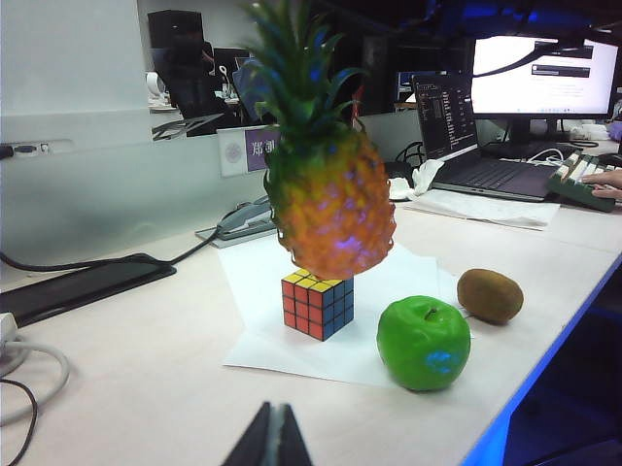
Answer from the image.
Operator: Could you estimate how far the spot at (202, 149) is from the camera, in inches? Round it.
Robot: Its depth is about 31 in.
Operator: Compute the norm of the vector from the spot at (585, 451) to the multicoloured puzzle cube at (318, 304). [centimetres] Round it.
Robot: Best guess: 107 cm.
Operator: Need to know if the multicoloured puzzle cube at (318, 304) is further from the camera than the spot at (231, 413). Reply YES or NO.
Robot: YES
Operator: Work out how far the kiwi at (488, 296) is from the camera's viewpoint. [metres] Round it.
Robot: About 0.48 m.
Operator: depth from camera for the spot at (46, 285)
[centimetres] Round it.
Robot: Roughly 58 cm from the viewpoint.
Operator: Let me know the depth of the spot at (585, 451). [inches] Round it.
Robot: It's roughly 44 in from the lens.
